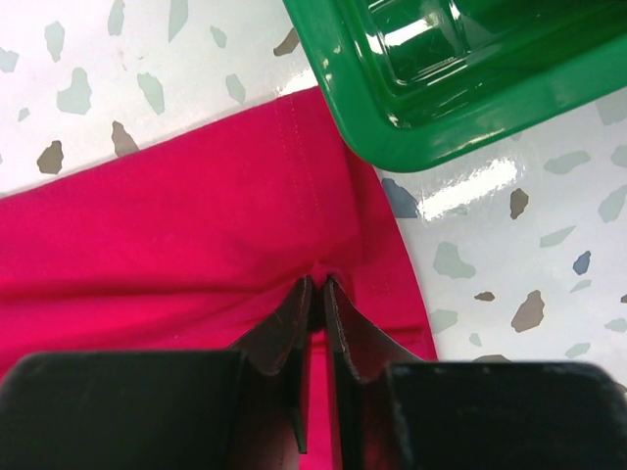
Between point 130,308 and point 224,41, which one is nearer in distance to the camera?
point 224,41

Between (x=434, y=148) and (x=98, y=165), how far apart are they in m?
0.153

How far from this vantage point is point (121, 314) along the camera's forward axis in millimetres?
197

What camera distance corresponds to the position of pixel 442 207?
166 mm

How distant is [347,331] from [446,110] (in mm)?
63

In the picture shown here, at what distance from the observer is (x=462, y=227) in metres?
0.168

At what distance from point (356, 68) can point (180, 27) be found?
9.7cm

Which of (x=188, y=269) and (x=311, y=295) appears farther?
(x=188, y=269)

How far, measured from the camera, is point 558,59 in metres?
0.093

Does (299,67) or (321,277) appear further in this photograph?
(321,277)

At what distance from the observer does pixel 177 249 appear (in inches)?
7.14

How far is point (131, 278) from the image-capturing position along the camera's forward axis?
0.620ft

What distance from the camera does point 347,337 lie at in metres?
0.088

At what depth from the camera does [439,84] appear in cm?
14.2

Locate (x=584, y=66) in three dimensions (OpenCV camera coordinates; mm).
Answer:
(61, -40, 88)

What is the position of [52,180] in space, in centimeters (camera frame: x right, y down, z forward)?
(-13.0, -2.9, 18.4)
